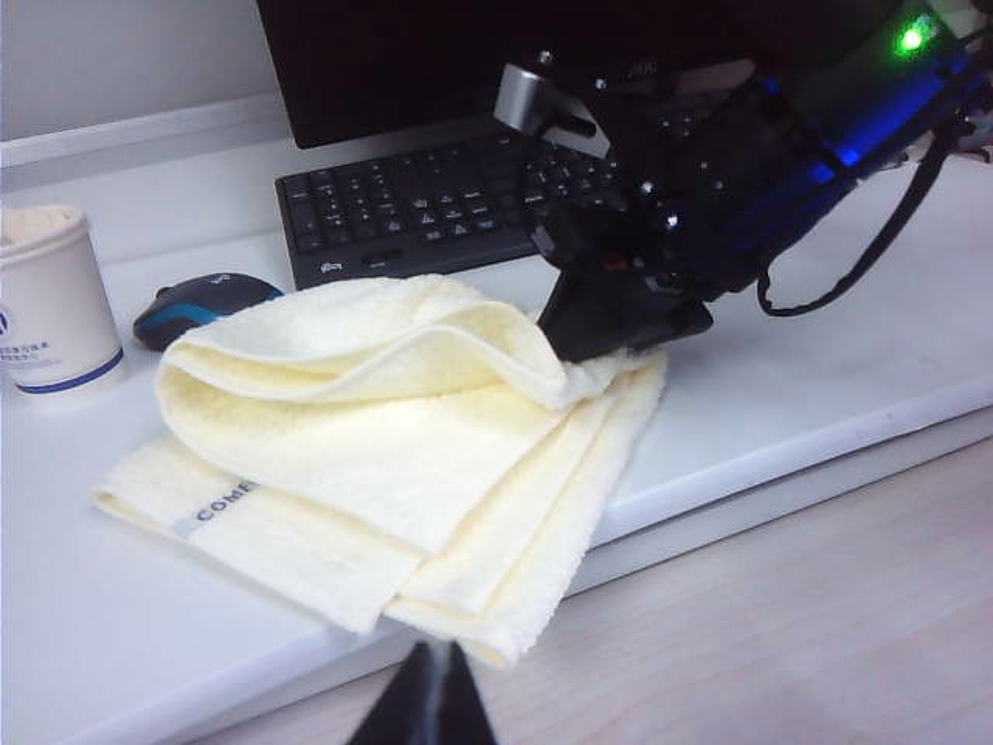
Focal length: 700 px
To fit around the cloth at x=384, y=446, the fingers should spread 7.3 inches.
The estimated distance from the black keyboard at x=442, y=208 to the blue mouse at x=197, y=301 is 7.3 inches.
